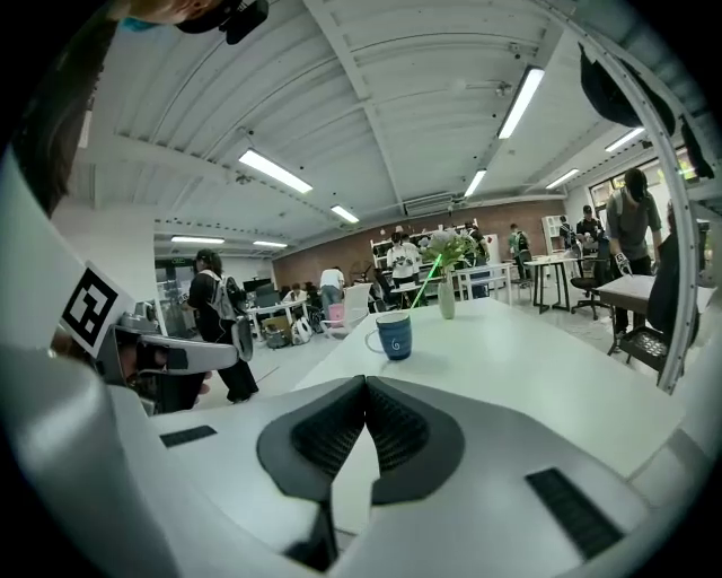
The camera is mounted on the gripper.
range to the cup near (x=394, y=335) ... 1.4 feet
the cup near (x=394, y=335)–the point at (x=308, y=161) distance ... 11.9 feet
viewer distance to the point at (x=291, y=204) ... 13.9 feet
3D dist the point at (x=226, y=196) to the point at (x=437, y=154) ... 15.6 feet
